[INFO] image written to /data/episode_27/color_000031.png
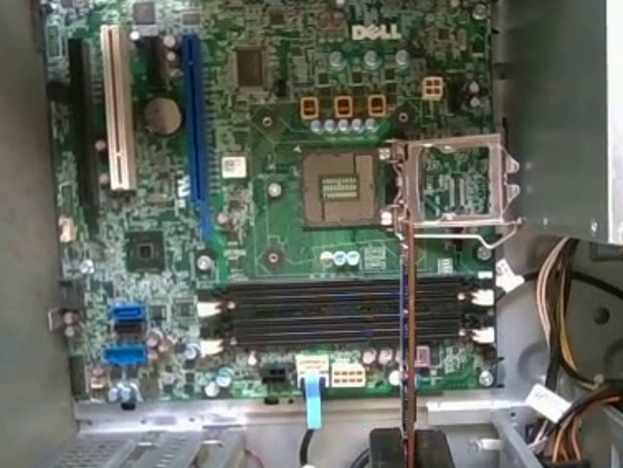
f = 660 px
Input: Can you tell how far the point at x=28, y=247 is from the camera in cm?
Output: 34.9
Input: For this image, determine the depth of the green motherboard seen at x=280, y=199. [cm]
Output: 36.9
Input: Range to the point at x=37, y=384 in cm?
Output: 34.7
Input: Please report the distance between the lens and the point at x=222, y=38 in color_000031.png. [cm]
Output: 36.7
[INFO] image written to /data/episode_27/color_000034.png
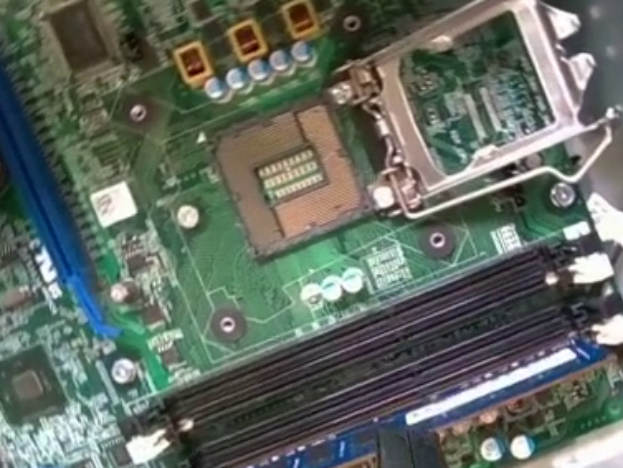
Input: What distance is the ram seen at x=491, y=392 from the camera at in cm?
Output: 18.4
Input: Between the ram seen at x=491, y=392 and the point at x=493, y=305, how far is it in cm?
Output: 3.3
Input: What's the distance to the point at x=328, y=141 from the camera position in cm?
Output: 21.3
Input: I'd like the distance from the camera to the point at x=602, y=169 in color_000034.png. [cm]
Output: 21.6
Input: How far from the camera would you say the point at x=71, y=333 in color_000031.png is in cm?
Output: 37.0
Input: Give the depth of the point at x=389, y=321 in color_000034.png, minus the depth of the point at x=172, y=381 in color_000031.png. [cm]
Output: -16.8
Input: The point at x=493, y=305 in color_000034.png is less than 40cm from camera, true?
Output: Yes
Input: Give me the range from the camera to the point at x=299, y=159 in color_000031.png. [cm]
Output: 36.6
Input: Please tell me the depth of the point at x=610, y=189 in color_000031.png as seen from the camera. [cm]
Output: 21.8
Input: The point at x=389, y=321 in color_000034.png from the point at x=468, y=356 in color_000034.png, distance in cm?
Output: 2.8
